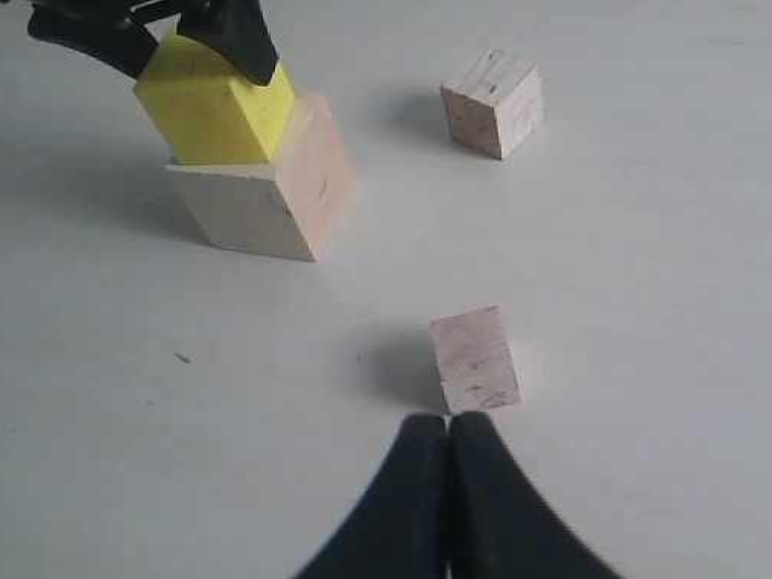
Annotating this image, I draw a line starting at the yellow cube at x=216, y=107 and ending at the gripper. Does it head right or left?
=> right
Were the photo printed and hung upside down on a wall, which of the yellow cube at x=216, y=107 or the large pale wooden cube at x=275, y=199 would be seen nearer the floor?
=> the yellow cube
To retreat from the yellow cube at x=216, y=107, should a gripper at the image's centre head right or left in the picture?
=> right
